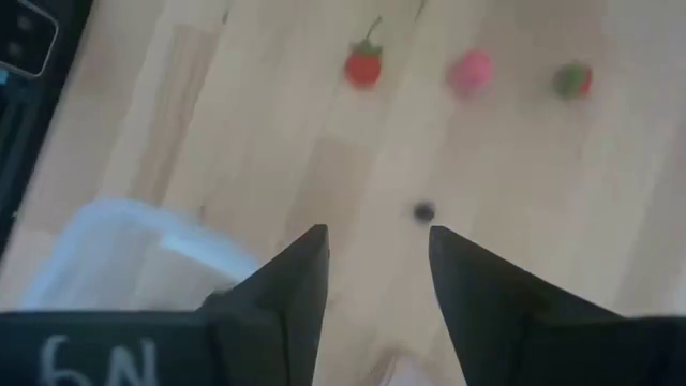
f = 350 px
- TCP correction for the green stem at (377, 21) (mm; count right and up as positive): (16, 86)
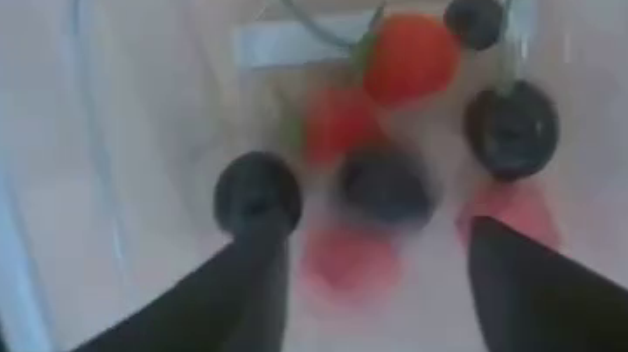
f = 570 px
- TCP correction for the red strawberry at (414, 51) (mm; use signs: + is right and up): (9, 30)
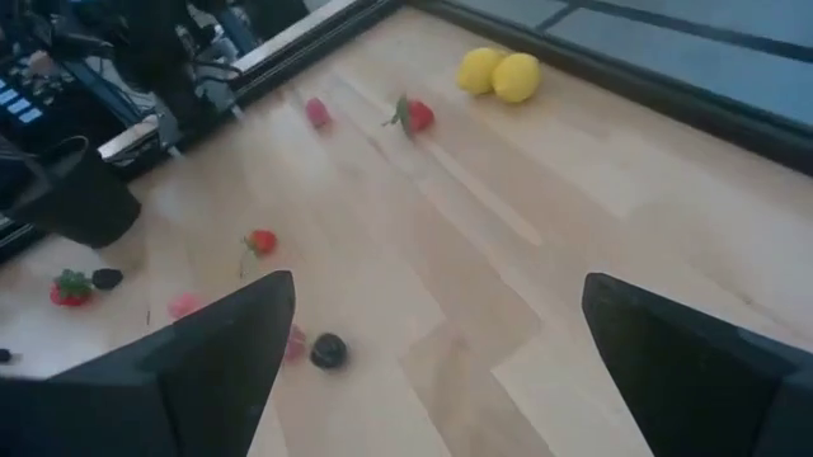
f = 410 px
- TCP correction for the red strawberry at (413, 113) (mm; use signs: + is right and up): (-5, 18)
